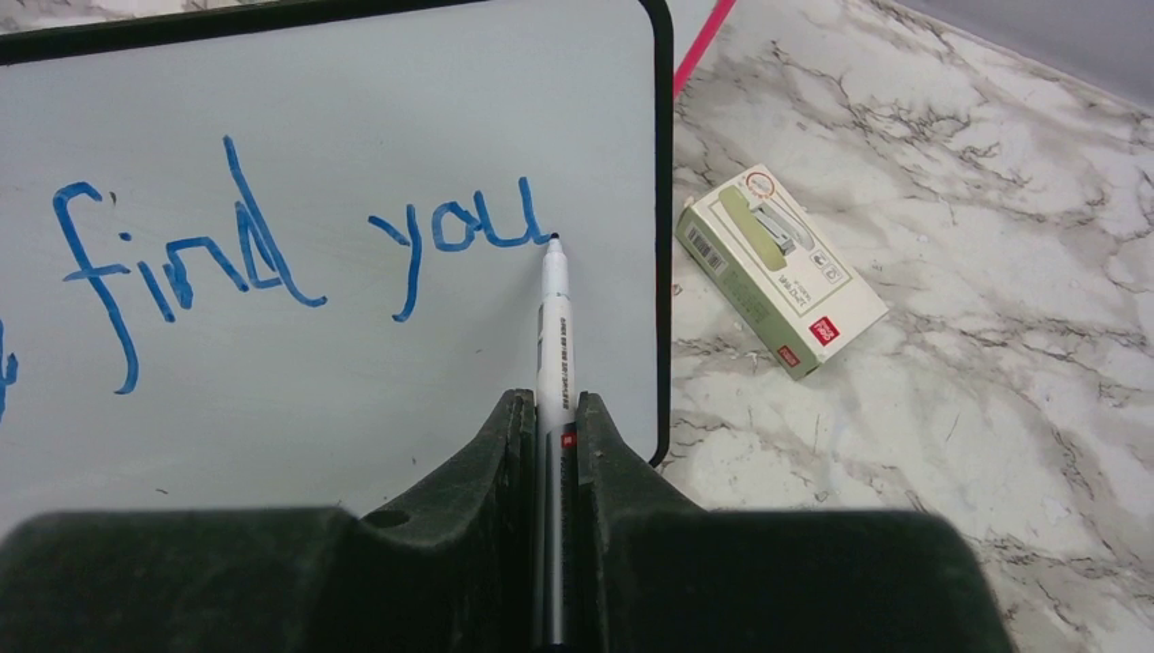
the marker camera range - 132 millimetres
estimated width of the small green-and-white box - 62 millimetres
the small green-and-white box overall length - 109 millimetres
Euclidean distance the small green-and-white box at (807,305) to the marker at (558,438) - 220 millimetres
